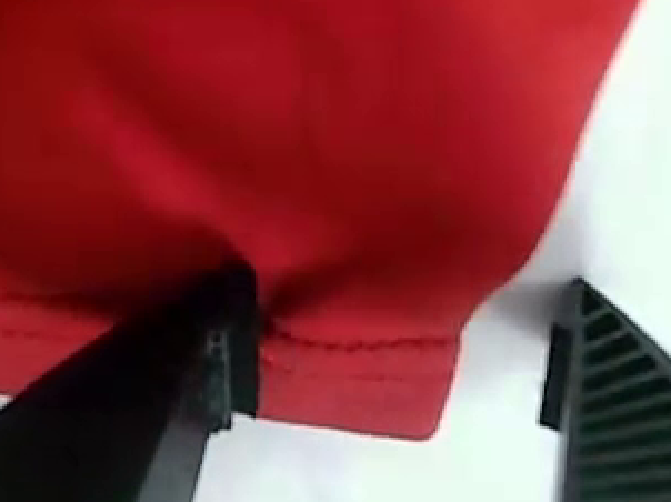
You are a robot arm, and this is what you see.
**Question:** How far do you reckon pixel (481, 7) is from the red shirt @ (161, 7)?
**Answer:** 3.0 cm

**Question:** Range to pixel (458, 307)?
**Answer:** 11.7 cm

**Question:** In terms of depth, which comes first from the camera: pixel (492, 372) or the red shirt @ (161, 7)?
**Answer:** the red shirt @ (161, 7)

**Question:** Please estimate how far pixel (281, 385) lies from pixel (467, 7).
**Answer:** 5.6 cm

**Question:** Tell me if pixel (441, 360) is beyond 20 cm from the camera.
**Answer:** no

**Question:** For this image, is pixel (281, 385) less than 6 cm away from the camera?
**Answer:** no

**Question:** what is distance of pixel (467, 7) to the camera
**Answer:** 8.9 cm

